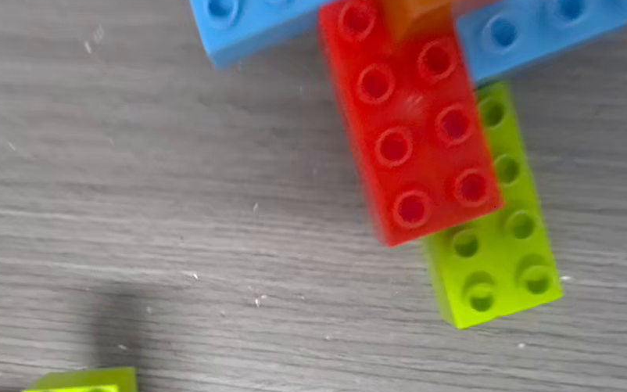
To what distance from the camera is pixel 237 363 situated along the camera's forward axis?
0.186m

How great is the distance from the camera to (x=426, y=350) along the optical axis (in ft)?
0.616

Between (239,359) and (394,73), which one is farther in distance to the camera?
(239,359)

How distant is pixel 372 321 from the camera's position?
7.38 inches

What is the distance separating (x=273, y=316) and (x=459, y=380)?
0.223 feet

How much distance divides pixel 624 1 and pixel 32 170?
0.185 m

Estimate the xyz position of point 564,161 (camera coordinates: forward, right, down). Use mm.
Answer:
(190, 79, -8)

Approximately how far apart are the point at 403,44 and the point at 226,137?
67 millimetres

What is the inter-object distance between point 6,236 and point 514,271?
0.583 ft

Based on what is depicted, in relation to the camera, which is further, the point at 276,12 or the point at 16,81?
the point at 16,81

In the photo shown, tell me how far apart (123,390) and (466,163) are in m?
0.116

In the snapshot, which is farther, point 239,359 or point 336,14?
point 239,359

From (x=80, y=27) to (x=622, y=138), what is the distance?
0.608 feet

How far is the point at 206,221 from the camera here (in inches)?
7.36

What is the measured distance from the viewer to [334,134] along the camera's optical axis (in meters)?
0.189

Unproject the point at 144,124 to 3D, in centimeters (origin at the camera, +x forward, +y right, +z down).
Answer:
(18.7, -6.2, -2.3)

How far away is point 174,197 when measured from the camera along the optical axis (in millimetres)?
187

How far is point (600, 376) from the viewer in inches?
7.43

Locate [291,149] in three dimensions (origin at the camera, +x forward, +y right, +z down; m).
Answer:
(0.188, -0.010, -0.014)

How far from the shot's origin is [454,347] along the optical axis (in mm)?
188

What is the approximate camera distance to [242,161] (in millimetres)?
188
